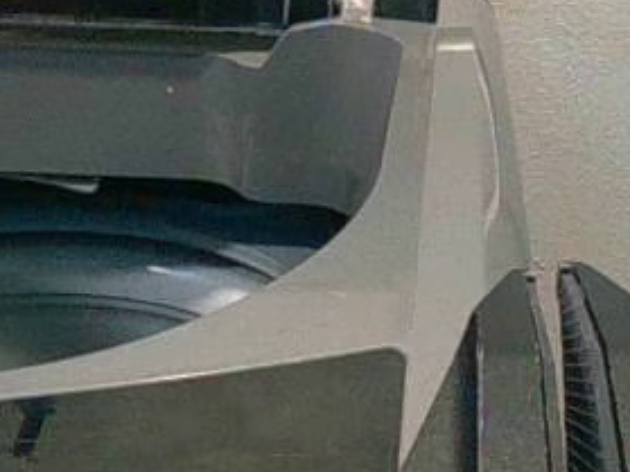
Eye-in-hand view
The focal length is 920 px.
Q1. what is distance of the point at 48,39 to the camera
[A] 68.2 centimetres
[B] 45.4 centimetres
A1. B

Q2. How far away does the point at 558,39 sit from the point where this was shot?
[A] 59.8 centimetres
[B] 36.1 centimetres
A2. A

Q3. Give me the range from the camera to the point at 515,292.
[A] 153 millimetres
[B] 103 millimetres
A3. B

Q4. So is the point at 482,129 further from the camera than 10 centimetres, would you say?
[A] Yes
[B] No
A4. A

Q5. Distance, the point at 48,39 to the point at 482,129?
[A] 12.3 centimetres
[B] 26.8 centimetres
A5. B

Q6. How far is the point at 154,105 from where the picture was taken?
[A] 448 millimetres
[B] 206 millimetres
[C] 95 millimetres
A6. A

